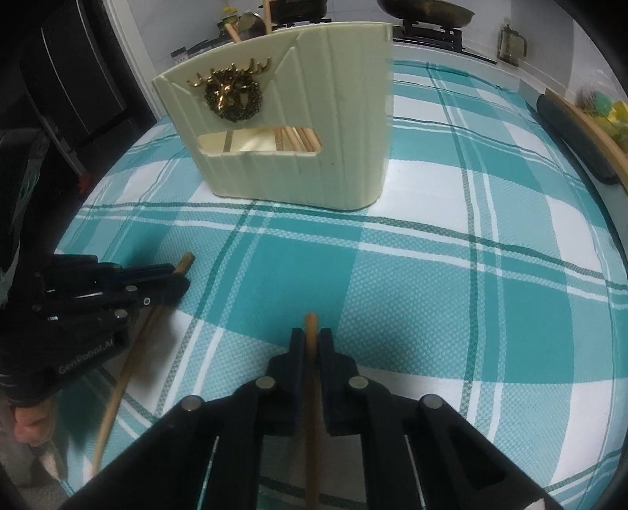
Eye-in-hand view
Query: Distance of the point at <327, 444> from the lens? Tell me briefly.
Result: That's 10 centimetres.
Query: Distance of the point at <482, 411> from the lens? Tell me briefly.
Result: That's 9 centimetres.
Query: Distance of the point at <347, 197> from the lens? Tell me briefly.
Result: That's 16 centimetres.
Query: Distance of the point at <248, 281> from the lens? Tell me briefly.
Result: That's 15 centimetres.
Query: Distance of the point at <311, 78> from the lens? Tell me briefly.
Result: That's 9 centimetres.
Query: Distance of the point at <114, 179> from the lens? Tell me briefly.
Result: That's 30 centimetres.
